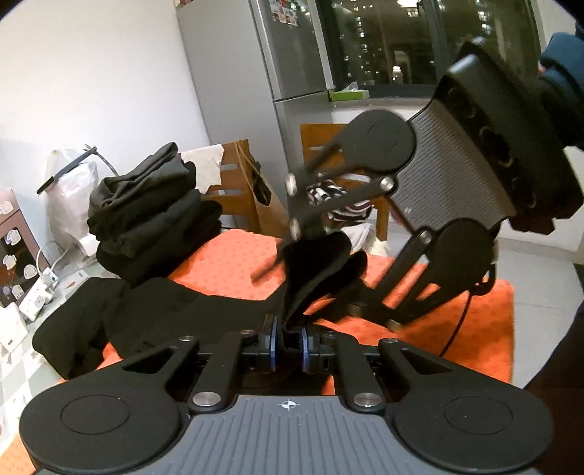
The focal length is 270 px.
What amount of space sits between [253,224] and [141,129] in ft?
2.332

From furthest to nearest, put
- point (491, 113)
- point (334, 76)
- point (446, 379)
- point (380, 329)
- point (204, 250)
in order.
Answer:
point (334, 76)
point (204, 250)
point (380, 329)
point (491, 113)
point (446, 379)

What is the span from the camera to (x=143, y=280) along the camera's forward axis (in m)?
0.459

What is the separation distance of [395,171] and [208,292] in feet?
1.266

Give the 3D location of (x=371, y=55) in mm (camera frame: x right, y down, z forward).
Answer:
(498, -1202, 1268)

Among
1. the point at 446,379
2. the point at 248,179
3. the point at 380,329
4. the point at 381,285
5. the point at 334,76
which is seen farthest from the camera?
the point at 334,76

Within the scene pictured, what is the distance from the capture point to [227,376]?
7.0cm

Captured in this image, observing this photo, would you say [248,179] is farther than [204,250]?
Yes

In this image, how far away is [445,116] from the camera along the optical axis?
119mm

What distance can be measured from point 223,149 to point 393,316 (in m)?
1.102

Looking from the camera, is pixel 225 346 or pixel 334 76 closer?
pixel 225 346

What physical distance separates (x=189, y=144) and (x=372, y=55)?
3.935 ft

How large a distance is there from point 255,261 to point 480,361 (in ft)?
1.315

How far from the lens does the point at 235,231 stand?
2.009 feet

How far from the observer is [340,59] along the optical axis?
1369mm

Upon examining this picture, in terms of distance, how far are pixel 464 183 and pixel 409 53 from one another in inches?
63.95

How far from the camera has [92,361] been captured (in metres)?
0.333

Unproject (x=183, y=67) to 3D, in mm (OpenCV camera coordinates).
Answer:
(-560, -1000, 1127)

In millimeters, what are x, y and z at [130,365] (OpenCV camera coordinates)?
(-49, 34, 69)

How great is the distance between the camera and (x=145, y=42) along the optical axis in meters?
0.892

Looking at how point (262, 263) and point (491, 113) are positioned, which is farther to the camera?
point (262, 263)

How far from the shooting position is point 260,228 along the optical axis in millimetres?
1138

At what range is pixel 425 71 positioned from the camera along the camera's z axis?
116.6cm
